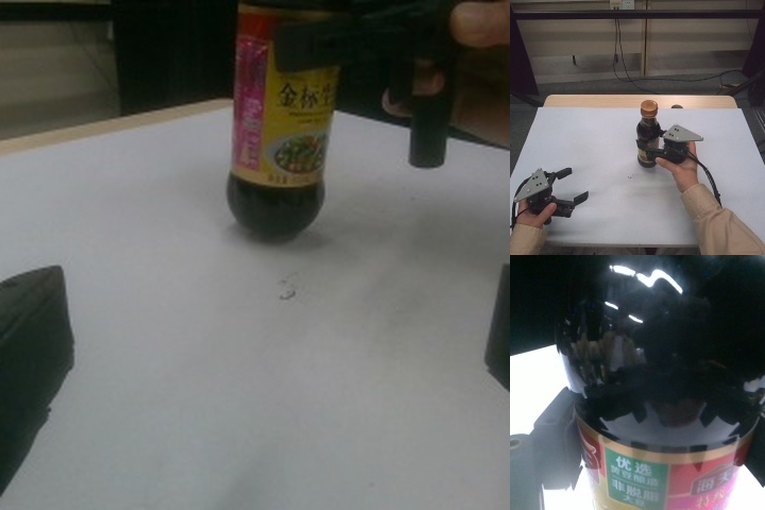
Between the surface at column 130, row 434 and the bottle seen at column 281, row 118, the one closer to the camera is the surface at column 130, row 434.
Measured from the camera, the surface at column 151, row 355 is 0.212 m away.
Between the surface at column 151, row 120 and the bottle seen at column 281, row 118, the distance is 0.396 m.
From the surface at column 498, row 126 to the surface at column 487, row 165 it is 0.237 m.
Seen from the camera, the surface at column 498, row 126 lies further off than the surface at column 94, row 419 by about 0.122 m.
